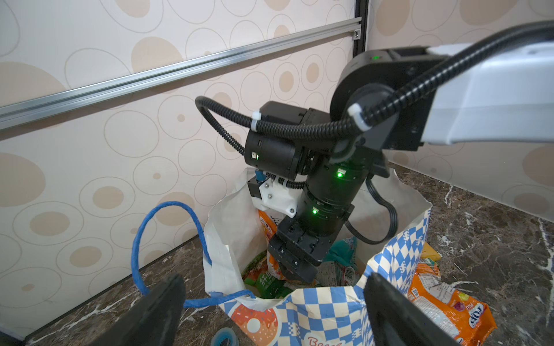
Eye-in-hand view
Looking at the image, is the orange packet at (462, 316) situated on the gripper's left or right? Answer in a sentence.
Compared with the jaws, the orange packet at (462, 316) is off to the right.
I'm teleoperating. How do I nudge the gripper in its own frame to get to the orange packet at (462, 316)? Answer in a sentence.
The gripper should go 30.5 centimetres right, 24.8 centimetres down and 11.8 centimetres forward.
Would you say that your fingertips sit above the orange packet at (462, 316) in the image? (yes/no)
Yes.
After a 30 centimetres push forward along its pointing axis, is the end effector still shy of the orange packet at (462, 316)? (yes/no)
No
